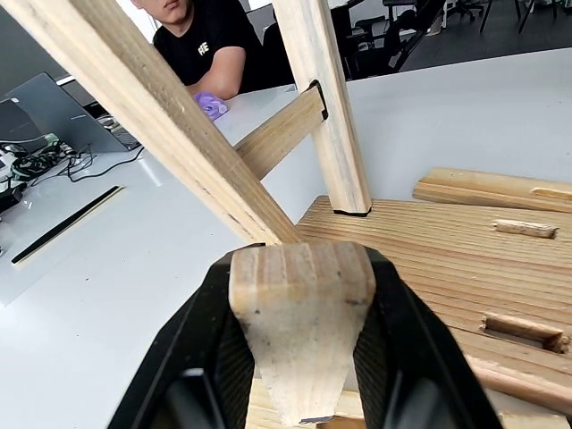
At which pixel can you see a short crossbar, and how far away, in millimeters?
[303, 313], 63 millimeters

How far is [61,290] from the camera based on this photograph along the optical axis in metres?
0.347

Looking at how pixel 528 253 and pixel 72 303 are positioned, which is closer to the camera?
pixel 528 253

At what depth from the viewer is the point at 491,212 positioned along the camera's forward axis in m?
0.216

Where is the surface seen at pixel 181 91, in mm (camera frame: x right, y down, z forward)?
(-49, -61, 117)

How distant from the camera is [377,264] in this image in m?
0.070

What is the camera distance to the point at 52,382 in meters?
0.241

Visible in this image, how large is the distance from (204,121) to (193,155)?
0.016m

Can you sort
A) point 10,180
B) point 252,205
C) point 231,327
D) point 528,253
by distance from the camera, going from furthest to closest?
1. point 10,180
2. point 528,253
3. point 252,205
4. point 231,327

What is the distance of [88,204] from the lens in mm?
548

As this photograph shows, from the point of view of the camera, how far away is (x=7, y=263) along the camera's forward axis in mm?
456

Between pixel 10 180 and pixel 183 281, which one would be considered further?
pixel 10 180

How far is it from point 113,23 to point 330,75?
14.7 cm

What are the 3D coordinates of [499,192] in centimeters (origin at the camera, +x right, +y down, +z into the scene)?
(17.7, -3.5, 23.7)

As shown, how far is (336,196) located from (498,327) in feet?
0.508

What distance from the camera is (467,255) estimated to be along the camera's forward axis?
0.630 feet

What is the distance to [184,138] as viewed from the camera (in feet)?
0.394

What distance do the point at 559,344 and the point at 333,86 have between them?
0.214 metres
